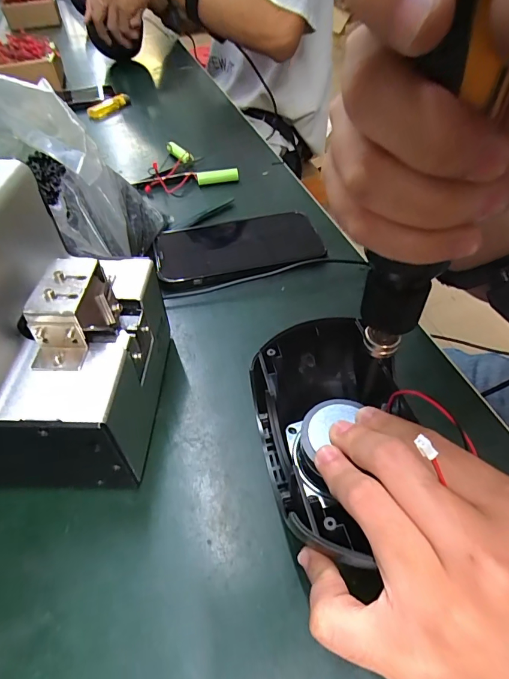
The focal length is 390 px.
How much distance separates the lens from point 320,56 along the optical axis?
2.444 feet

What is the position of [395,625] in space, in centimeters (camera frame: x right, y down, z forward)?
(4.7, 9.4, 13.0)

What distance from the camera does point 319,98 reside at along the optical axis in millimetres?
837

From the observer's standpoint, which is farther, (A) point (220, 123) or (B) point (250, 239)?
(A) point (220, 123)

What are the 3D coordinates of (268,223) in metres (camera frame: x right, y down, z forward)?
(0.015, -0.120, 0.405)

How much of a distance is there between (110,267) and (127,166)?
13.20 inches

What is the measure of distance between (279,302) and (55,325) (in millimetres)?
192

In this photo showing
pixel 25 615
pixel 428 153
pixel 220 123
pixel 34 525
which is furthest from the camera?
pixel 220 123

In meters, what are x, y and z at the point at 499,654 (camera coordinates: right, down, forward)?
(0.074, 0.095, 0.119)

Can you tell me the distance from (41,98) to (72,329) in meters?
0.161

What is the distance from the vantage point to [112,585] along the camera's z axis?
209mm

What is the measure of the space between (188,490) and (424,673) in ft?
0.484

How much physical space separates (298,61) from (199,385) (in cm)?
72.0

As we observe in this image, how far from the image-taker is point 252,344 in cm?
31.2

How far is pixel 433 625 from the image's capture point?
125mm

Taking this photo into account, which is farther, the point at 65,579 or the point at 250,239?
the point at 250,239

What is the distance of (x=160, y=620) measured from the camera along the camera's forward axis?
0.645ft

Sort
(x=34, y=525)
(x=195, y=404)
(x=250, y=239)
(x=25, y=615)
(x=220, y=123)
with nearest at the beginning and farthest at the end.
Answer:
(x=25, y=615), (x=34, y=525), (x=195, y=404), (x=250, y=239), (x=220, y=123)

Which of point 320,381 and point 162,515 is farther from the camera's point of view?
point 320,381

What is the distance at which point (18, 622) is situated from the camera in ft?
0.653

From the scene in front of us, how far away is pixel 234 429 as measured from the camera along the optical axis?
265mm

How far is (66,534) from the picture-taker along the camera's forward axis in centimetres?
22.4

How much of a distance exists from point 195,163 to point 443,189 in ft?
1.502
